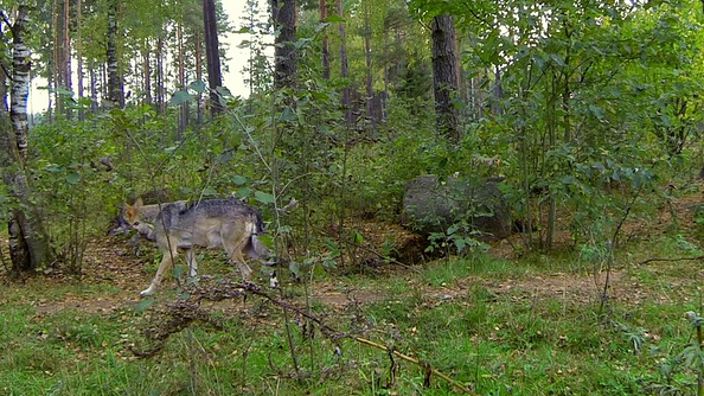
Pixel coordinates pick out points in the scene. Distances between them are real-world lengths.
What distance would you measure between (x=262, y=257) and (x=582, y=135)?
457 cm

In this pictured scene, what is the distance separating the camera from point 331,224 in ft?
28.2

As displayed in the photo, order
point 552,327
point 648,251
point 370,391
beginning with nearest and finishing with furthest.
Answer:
point 370,391 < point 552,327 < point 648,251

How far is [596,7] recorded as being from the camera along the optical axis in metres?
6.96

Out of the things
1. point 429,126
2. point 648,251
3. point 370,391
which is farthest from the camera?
point 429,126

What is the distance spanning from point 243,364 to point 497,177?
5917 millimetres

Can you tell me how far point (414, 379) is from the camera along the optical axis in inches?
152

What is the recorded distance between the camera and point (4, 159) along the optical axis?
811cm

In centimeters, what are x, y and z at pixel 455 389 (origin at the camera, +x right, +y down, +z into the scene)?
(68, 126, 378)

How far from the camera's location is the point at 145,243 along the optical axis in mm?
10547

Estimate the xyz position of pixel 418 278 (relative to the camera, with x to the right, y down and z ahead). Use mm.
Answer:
(845, 1009, 7220)

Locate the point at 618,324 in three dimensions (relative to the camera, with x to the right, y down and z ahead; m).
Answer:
(2.15, 1.02, 4.62)

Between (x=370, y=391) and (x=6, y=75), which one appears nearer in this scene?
(x=370, y=391)

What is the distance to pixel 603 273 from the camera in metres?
6.84

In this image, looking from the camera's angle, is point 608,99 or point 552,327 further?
point 608,99

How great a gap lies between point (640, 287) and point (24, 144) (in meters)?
8.58

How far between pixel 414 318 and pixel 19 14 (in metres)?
7.14

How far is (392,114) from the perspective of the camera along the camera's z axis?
36.0 feet

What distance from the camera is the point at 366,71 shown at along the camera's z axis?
3253 cm

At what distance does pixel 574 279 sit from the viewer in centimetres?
674

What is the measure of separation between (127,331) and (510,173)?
210 inches

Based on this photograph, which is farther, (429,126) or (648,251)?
(429,126)

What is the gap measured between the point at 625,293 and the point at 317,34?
14.2 feet
